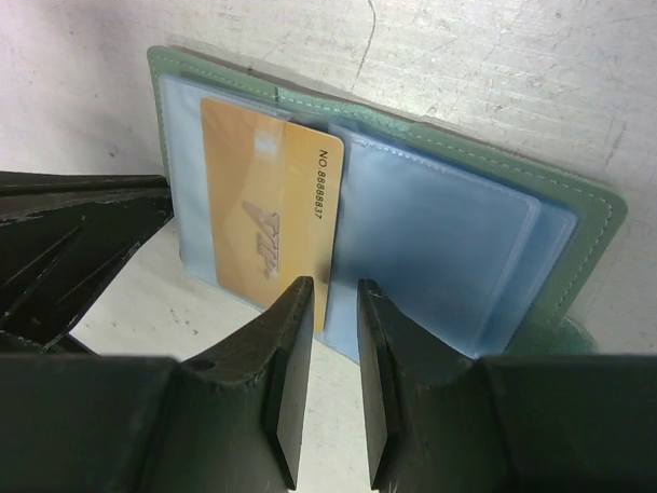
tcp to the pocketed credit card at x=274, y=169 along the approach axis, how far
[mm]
Around 28 mm
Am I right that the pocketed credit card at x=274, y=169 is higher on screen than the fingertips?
Yes
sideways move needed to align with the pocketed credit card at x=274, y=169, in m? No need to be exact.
Left by 0.02 m
